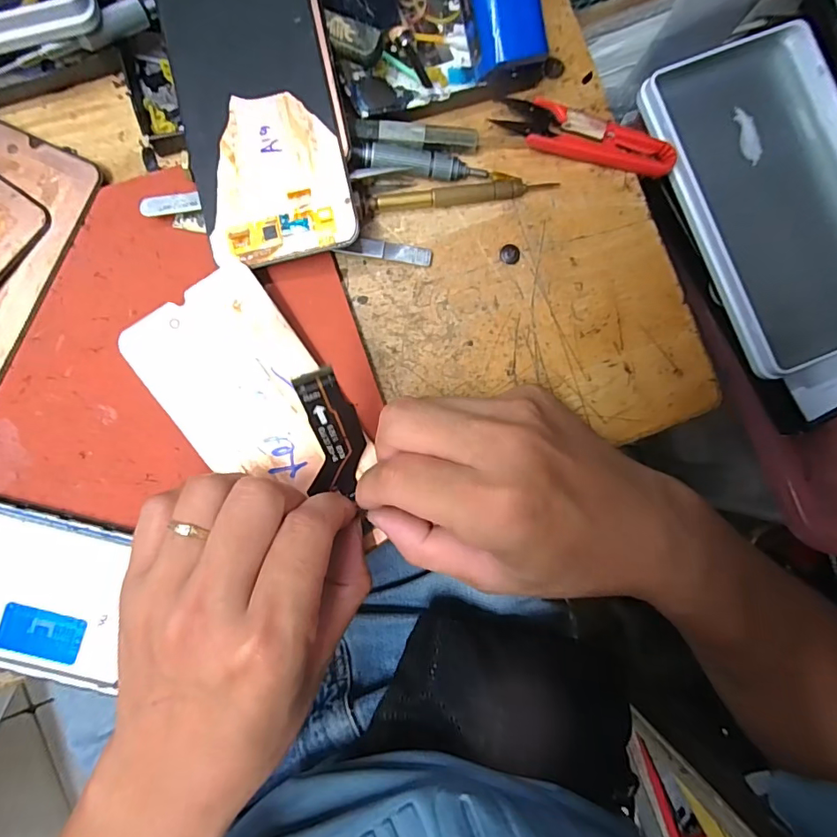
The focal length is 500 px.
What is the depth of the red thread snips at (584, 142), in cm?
26.2
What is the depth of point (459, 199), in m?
0.25
